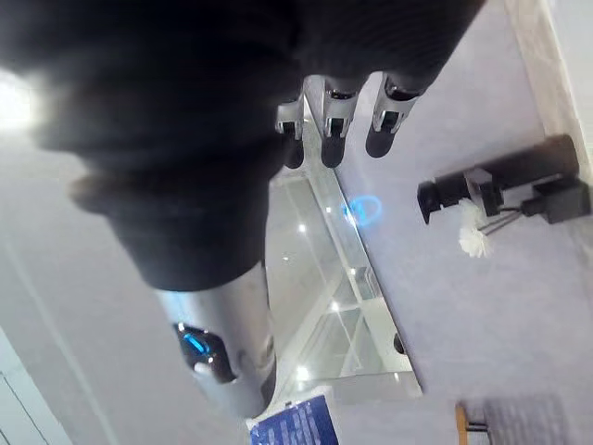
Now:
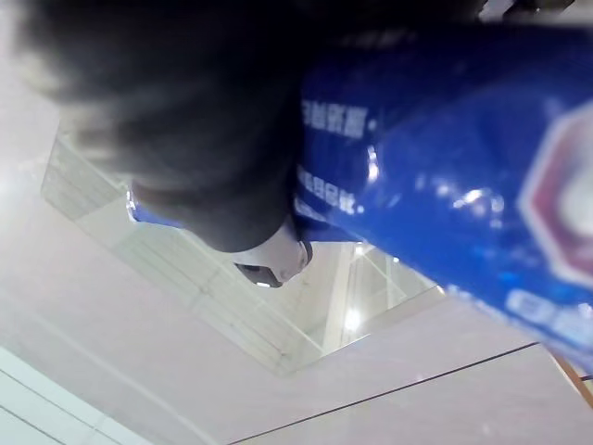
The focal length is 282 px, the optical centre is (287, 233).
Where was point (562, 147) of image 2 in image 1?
out of view
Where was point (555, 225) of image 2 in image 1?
out of view
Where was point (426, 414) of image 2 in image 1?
out of view
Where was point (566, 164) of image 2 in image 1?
out of view
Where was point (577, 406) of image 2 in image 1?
out of view
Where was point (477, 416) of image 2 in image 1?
out of view
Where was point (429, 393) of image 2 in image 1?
out of view
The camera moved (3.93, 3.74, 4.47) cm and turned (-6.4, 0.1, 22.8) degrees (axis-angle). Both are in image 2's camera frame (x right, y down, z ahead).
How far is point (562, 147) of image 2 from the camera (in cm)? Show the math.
Match in image 1: out of view, so can't triangulate
Depth ≈ 3.6 cm
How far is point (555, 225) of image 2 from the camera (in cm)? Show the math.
Match in image 1: out of view, so can't triangulate
Depth ≈ 3.9 cm
